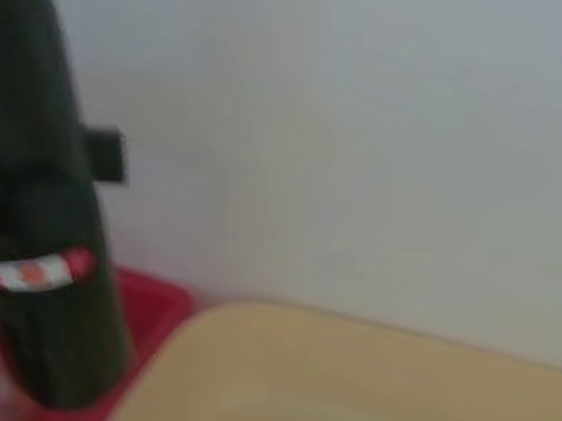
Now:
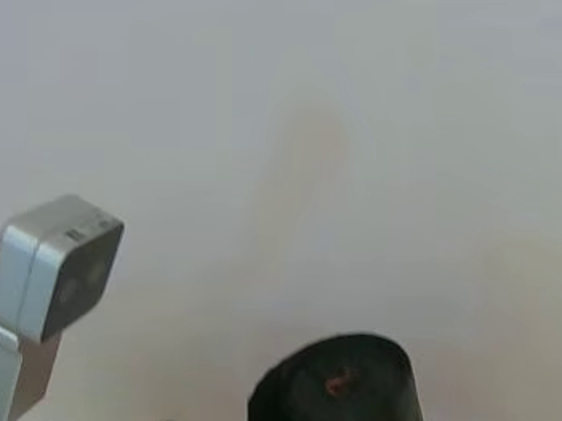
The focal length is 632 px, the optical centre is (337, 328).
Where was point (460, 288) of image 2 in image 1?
out of view
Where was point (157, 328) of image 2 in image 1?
out of view
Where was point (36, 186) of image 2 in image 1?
out of view
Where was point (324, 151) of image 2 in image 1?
out of view
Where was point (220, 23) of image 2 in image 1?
out of view
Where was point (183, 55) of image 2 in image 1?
out of view
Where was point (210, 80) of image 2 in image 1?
out of view
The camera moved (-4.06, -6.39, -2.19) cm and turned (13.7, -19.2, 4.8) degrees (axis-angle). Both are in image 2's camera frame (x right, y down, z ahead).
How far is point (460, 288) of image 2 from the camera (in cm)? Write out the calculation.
In image 1: out of view, so can't triangulate
Estimated depth ≈ 37.7 cm
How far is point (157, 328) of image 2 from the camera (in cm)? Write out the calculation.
In image 1: out of view, so can't triangulate
Estimated depth ≈ 54.1 cm
